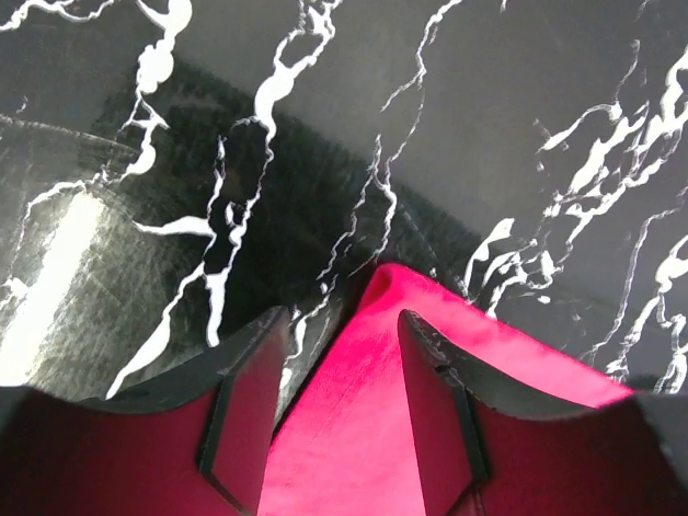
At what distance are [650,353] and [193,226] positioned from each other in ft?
0.811

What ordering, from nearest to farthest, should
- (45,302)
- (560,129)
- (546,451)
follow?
(546,451) < (45,302) < (560,129)

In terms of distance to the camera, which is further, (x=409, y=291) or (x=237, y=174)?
(x=409, y=291)

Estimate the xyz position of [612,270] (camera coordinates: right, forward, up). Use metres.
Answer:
(0.131, 0.206, -0.006)

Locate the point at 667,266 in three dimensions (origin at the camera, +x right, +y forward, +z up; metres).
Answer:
(0.169, 0.220, -0.005)

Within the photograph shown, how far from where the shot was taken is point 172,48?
0.121 metres

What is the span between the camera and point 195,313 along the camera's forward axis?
0.142 metres

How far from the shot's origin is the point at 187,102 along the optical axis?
12.6 centimetres

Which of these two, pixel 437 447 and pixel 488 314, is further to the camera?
pixel 488 314

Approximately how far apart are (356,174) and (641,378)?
0.685 feet

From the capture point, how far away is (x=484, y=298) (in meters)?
0.183

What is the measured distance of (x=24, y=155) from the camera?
11.6cm

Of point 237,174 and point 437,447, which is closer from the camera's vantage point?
point 437,447

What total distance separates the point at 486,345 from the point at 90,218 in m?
0.155

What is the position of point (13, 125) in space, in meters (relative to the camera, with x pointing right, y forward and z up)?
(-0.088, 0.114, 0.035)

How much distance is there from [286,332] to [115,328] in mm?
55

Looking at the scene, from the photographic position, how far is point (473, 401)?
0.070 m

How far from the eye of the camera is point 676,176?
205 mm

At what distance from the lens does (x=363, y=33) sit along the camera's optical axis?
0.453ft

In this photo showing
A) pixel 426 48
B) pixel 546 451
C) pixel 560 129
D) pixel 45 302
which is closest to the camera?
pixel 546 451

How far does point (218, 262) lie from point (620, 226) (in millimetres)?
183

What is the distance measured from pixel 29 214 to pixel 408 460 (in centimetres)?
17.3

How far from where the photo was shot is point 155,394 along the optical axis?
7.0 cm
